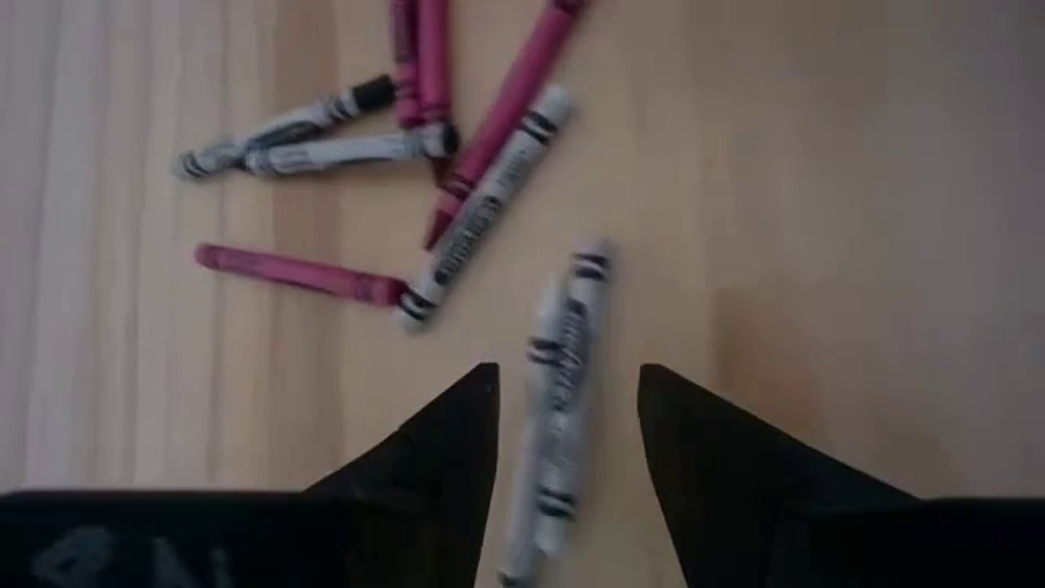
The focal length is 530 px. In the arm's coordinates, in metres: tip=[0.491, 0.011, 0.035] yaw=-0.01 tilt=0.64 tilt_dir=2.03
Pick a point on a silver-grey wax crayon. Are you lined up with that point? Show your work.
Silver-grey wax crayon: at (555, 392)
Going straight down, the gripper lands at: (603, 394)
Offset right in the image ≈ -0.012 m
Offset up in the image ≈ 0.001 m
Image right, in the arm's axes = (cos(yaw), sin(yaw)) = (cos(-0.01), sin(-0.01)) = (1.000, -0.010)
Image up, in the arm's axes = (-sin(yaw), cos(yaw)) = (0.010, 1.000)
Move = offset right * image right + offset up * image up = -0.012 * (1.000, -0.010) + 0.001 * (0.010, 1.000) = (-0.012, 0.001) m
New position = tip + move = (0.491, 0.011) + (-0.012, 0.001) = (0.479, 0.012) m
Distance to move = sqrt((-0.012)^2 + 0.001^2) = 0.012 m
Lined up (within 0.02 m)? 0.012 < 0.02, so yes
